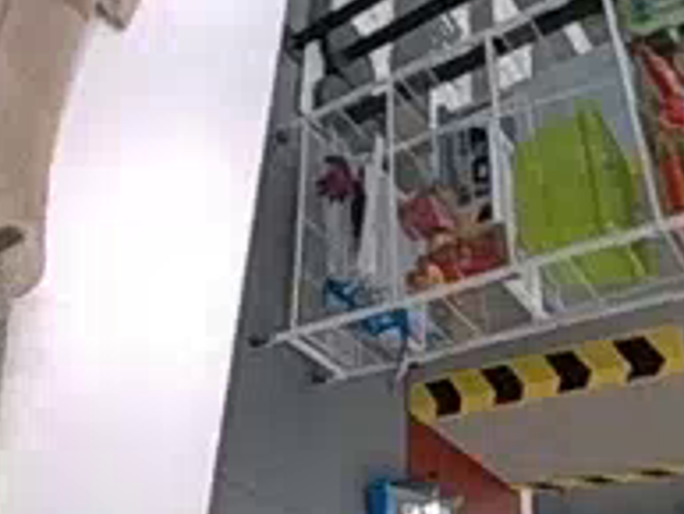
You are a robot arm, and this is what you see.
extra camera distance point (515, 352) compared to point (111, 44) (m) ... 1.77
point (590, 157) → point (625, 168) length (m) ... 0.19
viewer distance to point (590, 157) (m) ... 1.66
